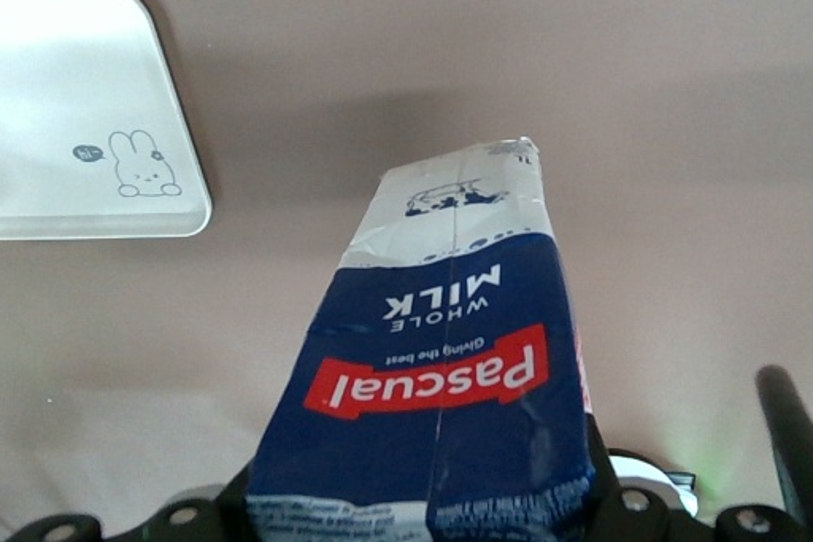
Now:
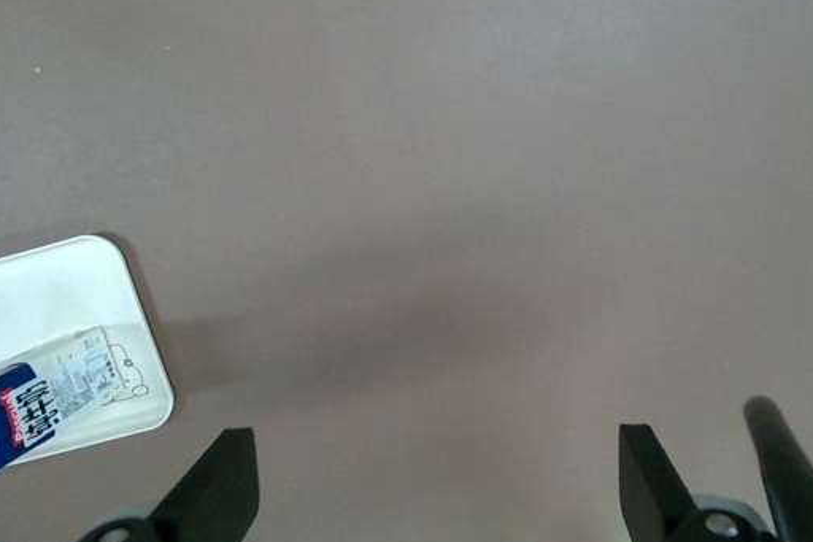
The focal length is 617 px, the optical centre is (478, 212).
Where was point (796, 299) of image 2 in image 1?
out of view
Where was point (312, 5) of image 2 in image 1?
out of view
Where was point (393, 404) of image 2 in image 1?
hidden
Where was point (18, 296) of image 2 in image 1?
[12, 43]
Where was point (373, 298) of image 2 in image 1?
[480, 141]
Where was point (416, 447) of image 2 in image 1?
hidden
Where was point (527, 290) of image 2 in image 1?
[681, 173]
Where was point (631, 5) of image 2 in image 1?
out of view
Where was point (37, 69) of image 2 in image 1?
out of view
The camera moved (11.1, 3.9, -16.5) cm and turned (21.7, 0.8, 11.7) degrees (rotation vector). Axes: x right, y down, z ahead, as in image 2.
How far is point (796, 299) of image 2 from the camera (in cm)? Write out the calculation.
Match in image 1: out of view, so can't triangulate
Depth ≈ 62.5 cm
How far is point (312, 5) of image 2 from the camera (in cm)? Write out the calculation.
Match in image 1: out of view, so can't triangulate
Depth ≈ 59.0 cm
